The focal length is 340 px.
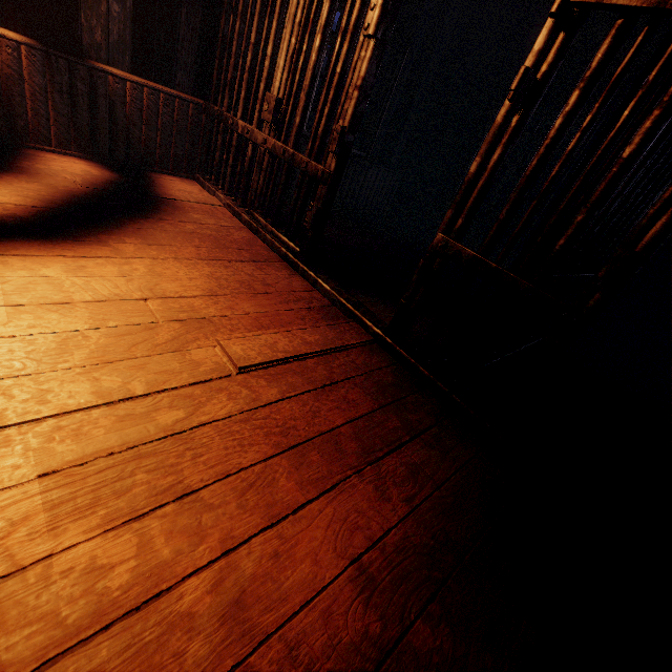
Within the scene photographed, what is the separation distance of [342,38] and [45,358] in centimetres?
278

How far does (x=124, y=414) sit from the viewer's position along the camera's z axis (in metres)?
1.31

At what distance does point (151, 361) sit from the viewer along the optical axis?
61.9 inches

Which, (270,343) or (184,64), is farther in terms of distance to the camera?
(184,64)

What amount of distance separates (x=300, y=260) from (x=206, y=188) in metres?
1.92

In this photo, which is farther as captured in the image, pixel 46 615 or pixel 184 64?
pixel 184 64

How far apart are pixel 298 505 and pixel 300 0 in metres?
3.55

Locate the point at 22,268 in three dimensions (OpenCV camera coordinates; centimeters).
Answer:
(-166, -36, 178)

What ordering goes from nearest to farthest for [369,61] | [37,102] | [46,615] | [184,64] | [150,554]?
[46,615]
[150,554]
[369,61]
[37,102]
[184,64]

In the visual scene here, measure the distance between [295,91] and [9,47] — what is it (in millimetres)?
2349

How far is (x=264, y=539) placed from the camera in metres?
1.12

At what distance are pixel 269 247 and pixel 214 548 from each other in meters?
2.70

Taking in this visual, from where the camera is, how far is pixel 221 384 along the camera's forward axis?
5.27ft

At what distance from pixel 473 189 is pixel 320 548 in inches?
76.3

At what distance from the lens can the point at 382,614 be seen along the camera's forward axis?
3.48ft

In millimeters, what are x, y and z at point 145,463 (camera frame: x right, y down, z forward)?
(-671, 449, 1184)

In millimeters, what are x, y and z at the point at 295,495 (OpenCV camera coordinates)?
(-155, 608, 1285)

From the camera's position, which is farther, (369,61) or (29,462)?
(369,61)

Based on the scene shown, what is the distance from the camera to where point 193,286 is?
223 centimetres

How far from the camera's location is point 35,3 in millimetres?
2725

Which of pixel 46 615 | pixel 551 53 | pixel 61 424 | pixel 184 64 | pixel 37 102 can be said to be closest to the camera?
pixel 46 615

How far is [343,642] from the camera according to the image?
971 millimetres

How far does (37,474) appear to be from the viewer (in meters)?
1.04
